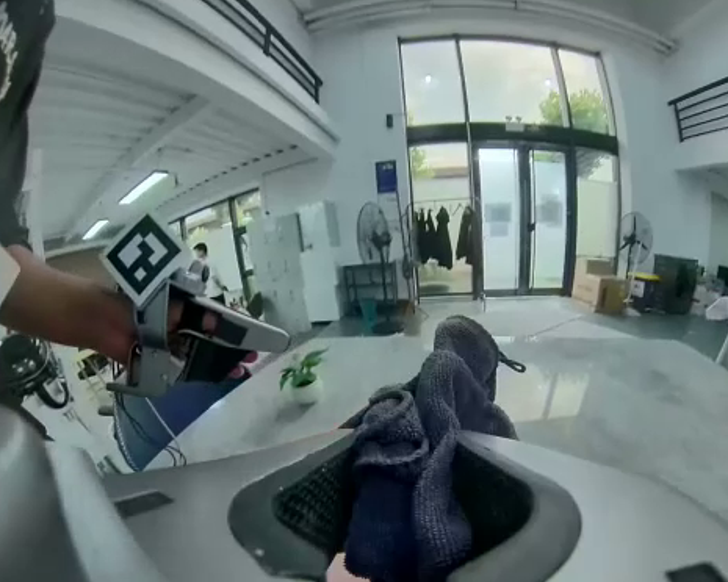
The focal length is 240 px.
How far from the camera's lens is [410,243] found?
3.078m

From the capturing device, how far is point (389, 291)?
3318 millimetres

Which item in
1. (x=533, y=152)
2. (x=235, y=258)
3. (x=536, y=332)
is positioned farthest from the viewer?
(x=235, y=258)

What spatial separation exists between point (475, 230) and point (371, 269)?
150.2cm

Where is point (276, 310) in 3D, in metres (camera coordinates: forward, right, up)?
(3.664, -1.365, -0.286)

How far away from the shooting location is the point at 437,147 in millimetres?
3127

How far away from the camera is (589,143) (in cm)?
231.8

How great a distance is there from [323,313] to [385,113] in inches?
117.46

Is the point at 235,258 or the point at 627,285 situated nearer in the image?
the point at 627,285

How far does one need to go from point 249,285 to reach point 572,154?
594.4 cm

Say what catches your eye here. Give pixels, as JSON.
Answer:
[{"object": "cloth", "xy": [432, 407]}]

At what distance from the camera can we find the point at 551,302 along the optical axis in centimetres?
275.1

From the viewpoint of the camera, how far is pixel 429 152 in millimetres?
3174

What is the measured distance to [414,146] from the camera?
3216 millimetres

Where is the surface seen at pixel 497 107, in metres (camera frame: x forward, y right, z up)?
(2.720, 1.807, 2.792)

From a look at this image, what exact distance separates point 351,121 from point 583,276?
403.5 cm

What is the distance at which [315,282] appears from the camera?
3.322 metres

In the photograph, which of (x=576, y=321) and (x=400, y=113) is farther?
(x=400, y=113)
